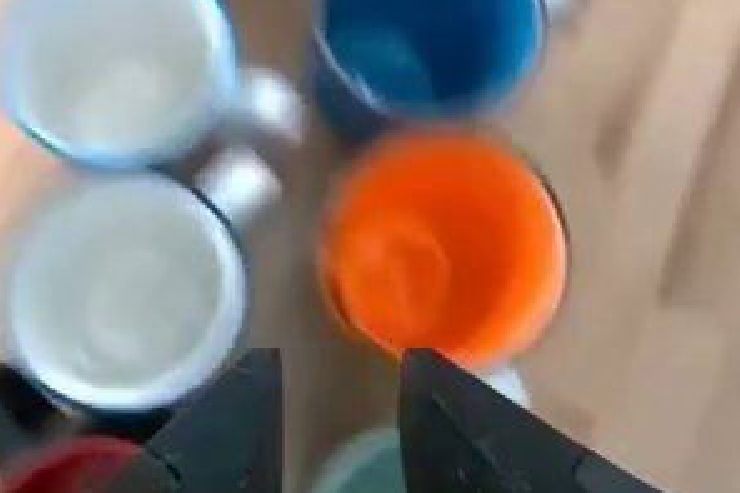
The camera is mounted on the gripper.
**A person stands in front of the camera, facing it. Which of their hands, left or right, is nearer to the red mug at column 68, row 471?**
right

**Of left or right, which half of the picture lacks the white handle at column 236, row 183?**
right

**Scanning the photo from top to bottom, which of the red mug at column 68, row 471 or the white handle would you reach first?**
the white handle

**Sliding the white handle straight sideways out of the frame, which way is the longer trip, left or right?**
right

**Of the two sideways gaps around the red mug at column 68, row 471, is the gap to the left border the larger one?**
no

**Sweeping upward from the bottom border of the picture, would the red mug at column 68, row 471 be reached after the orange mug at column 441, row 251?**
no

